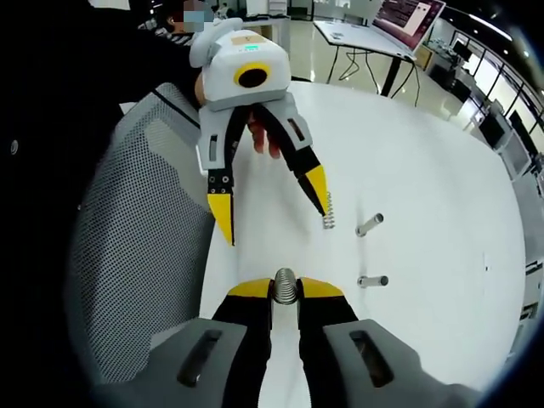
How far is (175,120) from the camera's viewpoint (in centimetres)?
20.3

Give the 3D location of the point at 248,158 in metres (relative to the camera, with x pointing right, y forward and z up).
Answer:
(-0.051, 0.294, 0.072)

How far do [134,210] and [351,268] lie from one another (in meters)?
0.28

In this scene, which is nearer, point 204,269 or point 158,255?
point 158,255

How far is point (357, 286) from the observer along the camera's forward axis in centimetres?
20.2

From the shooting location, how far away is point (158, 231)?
0.624 feet

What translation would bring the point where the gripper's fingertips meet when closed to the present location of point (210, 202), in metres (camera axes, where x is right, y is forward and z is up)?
(-0.062, 0.020, 0.061)

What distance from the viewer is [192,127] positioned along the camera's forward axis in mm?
239

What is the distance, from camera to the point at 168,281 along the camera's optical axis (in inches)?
7.57

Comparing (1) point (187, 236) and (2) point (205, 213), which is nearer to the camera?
(1) point (187, 236)

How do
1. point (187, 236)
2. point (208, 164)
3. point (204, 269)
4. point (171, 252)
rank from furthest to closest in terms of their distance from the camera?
point (204, 269) > point (187, 236) > point (171, 252) > point (208, 164)

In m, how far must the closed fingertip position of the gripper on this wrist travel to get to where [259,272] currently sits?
0.10

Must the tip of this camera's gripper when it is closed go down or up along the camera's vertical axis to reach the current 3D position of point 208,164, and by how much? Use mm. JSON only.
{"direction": "up", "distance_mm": 94}

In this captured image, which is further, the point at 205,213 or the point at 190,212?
the point at 205,213

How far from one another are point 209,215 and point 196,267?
0.09m

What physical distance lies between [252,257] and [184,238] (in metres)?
0.10

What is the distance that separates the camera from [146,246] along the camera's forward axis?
0.563 ft

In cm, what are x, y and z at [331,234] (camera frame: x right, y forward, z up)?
(7.2, 23.5, -4.4)

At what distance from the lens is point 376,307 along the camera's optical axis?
7.32 inches

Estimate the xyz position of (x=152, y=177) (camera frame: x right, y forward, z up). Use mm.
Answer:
(-157, 183, 30)

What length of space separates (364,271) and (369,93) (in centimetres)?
45.8

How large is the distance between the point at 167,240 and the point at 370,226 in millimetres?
259

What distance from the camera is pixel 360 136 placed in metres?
0.32

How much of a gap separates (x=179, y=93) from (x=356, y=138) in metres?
0.32

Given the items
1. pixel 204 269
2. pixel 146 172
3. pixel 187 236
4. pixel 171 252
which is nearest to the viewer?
pixel 146 172

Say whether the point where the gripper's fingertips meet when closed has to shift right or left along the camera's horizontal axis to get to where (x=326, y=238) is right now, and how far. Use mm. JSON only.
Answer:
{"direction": "right", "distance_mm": 60}

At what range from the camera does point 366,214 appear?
245 mm
